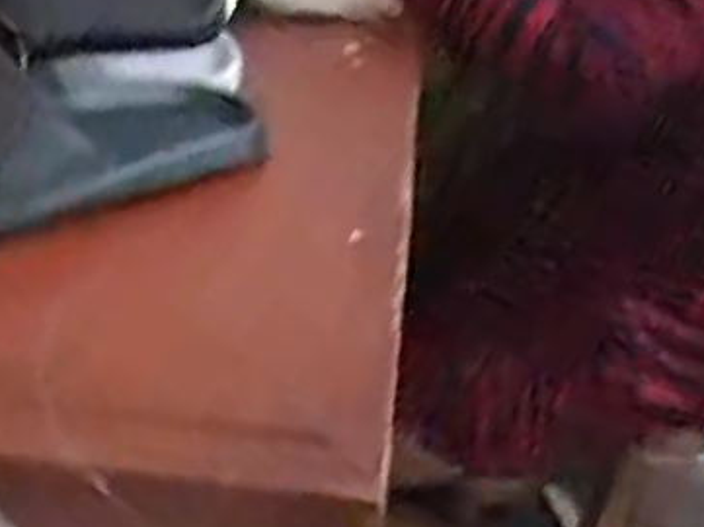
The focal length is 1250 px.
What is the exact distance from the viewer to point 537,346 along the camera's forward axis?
137.1 centimetres

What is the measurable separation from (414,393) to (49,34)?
783 millimetres

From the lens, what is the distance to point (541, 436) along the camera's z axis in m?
1.414

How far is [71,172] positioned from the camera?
70.3 cm

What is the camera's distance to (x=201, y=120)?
0.810 metres

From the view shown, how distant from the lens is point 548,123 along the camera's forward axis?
1.192 metres

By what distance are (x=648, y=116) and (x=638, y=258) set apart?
0.173 m

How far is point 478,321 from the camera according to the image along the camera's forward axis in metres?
1.371

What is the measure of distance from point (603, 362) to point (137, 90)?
2.393ft

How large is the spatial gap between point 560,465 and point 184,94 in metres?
0.802

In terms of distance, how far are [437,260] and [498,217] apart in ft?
0.282

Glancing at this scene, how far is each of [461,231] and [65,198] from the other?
0.661m

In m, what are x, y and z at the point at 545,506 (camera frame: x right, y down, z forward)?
(0.231, 0.293, 1.514)

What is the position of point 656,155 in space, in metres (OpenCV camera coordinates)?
(0.283, -0.100, 1.188)

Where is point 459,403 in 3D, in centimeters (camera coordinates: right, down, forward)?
(12.1, 15.8, 142.4)

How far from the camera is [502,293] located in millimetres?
1343

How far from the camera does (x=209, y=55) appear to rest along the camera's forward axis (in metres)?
0.863

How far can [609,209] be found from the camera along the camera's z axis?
1.250 m
